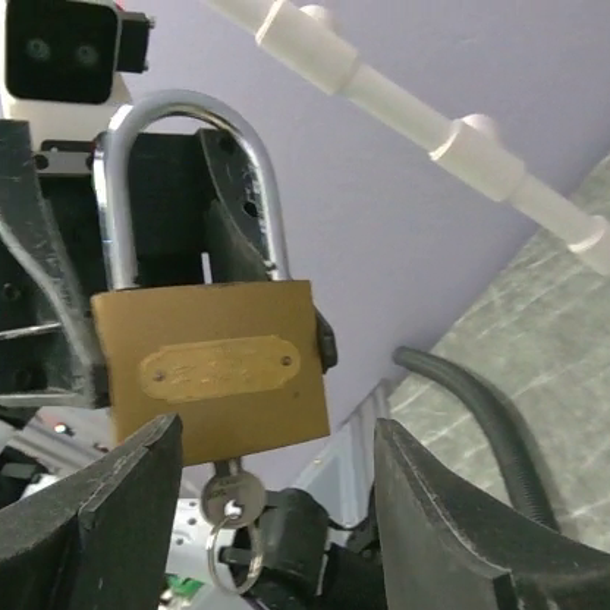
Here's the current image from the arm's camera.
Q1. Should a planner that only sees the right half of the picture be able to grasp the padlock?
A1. no

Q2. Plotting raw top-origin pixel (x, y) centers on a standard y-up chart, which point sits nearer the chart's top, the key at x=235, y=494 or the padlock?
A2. the key

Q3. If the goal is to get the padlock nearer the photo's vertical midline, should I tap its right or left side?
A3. left

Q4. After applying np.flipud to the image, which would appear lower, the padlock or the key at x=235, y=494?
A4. the padlock

